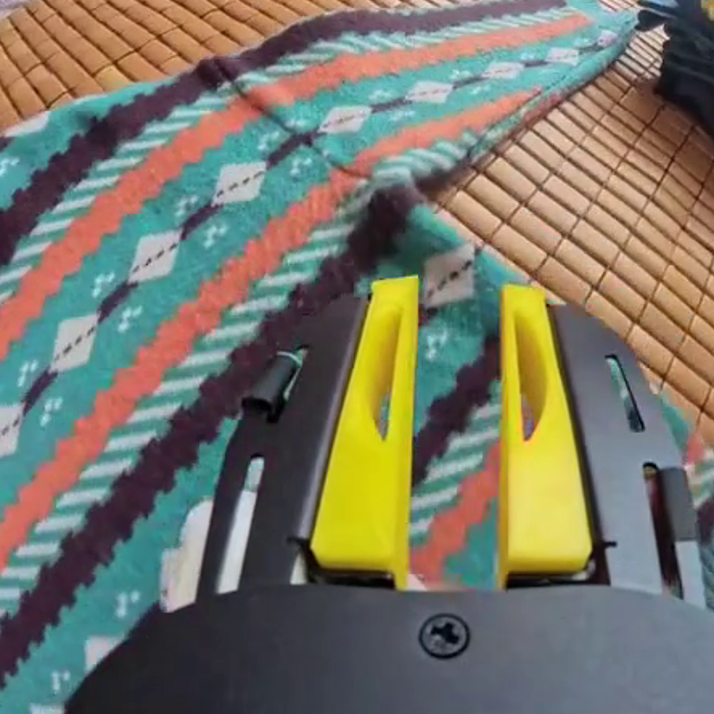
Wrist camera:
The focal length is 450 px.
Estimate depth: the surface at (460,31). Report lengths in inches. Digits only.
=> 14.2
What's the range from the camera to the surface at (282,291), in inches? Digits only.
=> 10.7
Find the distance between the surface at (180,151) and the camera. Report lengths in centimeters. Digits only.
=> 29.6
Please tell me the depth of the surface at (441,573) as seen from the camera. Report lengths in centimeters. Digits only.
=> 23.2
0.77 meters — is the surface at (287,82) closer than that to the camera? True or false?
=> true
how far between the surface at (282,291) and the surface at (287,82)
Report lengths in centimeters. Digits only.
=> 17.7
